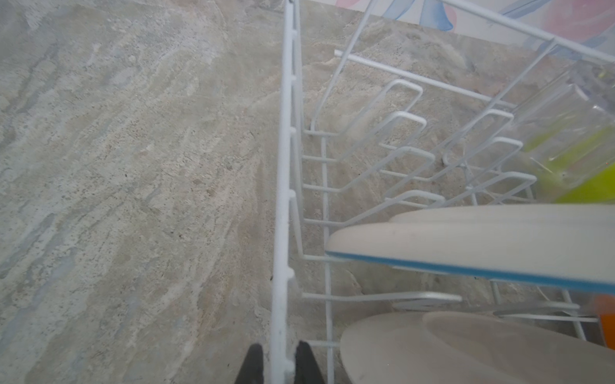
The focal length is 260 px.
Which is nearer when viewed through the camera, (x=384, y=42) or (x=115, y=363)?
(x=115, y=363)

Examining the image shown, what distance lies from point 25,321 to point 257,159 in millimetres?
180

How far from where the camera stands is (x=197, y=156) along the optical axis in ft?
0.678

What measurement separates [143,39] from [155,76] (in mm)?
42

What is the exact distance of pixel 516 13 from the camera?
0.433 metres

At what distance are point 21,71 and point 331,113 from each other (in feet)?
0.859

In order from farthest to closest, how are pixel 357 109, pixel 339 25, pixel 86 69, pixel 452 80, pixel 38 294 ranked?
1. pixel 452 80
2. pixel 339 25
3. pixel 357 109
4. pixel 86 69
5. pixel 38 294

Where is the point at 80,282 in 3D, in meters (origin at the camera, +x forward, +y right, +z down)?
(0.144, -0.142, 0.053)

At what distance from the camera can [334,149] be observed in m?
0.259

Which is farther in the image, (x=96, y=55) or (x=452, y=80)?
(x=452, y=80)

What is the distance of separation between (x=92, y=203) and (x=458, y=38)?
492 millimetres

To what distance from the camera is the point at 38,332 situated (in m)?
0.127

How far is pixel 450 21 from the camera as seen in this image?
42.4 centimetres

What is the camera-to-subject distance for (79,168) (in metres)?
0.171

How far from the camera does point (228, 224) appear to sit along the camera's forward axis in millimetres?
194

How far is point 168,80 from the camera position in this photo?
0.736ft

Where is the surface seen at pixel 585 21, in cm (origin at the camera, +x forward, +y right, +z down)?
(46.5, 41.3, -23.9)

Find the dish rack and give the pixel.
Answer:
(284, 130)
